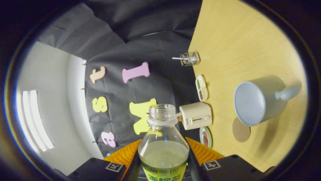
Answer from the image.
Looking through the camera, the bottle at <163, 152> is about 3.0 inches away.
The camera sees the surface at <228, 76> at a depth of 10.8 inches.
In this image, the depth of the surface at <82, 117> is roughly 42.2 inches.
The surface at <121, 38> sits 32.6 inches from the camera.
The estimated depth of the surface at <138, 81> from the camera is 33.7 inches.
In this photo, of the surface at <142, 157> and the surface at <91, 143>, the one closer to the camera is the surface at <142, 157>.
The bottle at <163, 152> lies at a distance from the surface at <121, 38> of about 43.7 inches.
